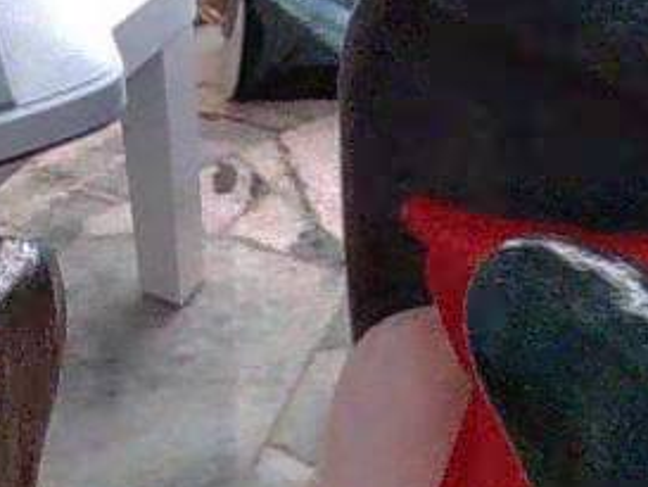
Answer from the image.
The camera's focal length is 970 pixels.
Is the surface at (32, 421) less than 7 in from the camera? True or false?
True.
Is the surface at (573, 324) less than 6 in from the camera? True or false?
True.
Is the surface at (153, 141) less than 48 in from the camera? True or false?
True.
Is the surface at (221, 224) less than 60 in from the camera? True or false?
True.
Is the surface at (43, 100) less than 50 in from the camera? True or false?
True.
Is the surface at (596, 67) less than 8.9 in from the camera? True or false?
False.
